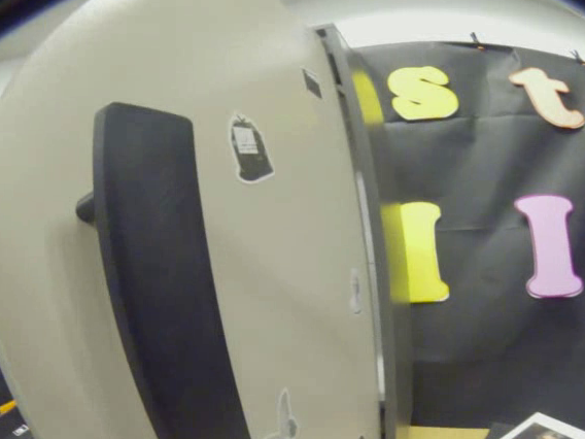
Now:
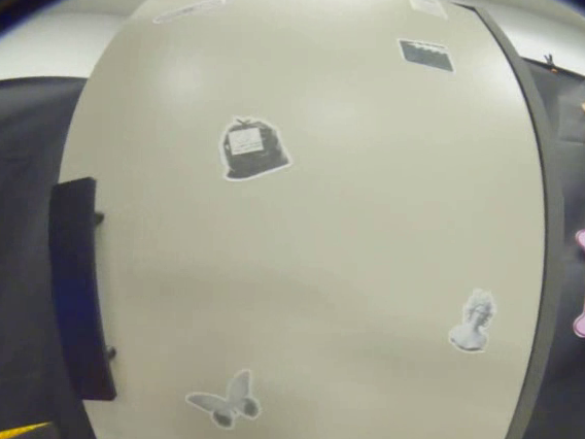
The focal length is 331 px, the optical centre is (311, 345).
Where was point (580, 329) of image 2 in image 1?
[534, 290]
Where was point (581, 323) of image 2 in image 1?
[534, 284]
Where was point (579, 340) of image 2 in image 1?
[536, 300]
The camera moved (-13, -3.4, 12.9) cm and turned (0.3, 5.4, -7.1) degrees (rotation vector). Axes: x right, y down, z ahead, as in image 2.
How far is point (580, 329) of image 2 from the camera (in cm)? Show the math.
Match in image 1: (534, 290)
Lens distortion: too large to triangulate
Depth ≈ 56.3 cm
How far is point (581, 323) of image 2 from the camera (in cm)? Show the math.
Match in image 1: (534, 284)
Lens distortion: too large to triangulate
Depth ≈ 56.0 cm
